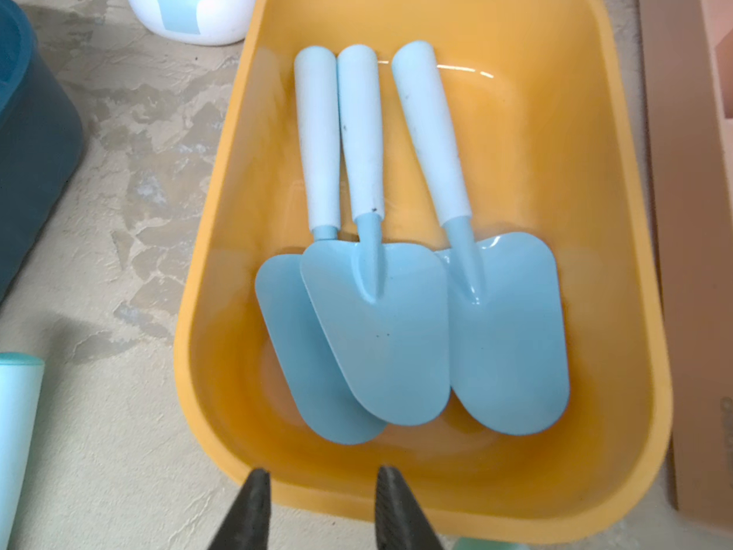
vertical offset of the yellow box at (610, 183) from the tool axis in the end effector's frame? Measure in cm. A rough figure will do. up: 5
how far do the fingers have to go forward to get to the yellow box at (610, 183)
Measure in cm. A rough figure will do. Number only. 10
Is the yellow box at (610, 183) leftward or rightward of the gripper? right
